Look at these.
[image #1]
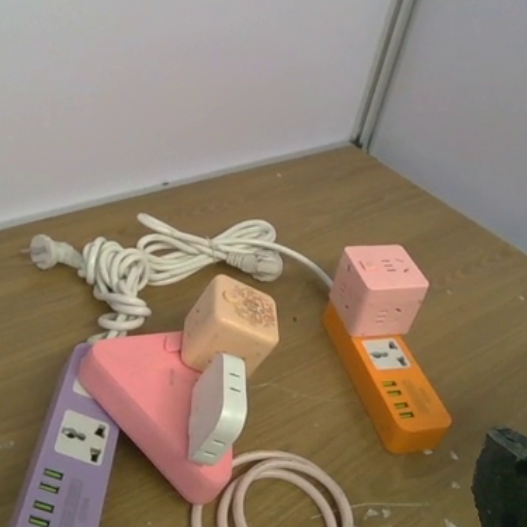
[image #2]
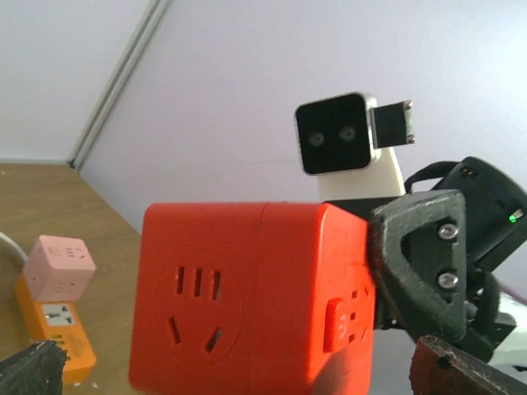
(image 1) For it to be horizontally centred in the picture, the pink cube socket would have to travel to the left.
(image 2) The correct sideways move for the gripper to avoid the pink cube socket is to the right.
